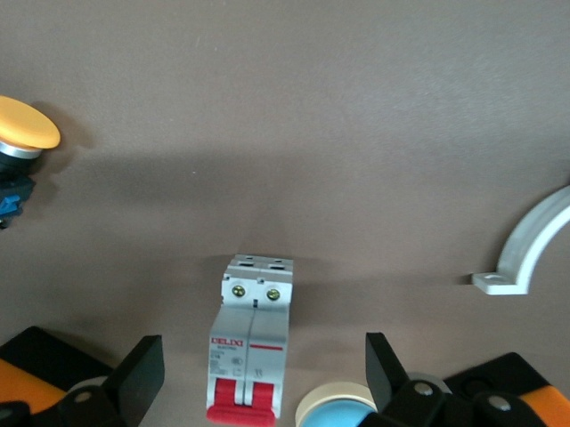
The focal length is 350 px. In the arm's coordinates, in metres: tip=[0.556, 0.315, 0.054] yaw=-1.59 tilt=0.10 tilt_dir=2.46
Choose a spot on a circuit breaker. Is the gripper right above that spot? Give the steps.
Circuit breaker: at (251, 342)
Going straight down, the gripper lands at: (264, 340)
Offset right in the image ≈ -0.005 m
Offset up in the image ≈ 0.002 m
Image right, in the arm's axes = (cos(yaw), sin(yaw)) = (cos(-1.59), sin(-1.59)) = (-0.019, -1.000)
Image up, in the arm's axes = (-sin(yaw), cos(yaw)) = (1.000, -0.019)
Move = offset right × image right + offset up × image up = -0.005 × (-0.019, -1.000) + 0.002 × (1.000, -0.019) = (0.002, 0.005) m
New position = tip + move = (0.556, 0.315) + (0.002, 0.005) = (0.558, 0.320) m
Distance to move = √(0.002² + 0.005²) = 0.005 m
Lined up (within 0.02 m)? 0.005 < 0.02, so yes
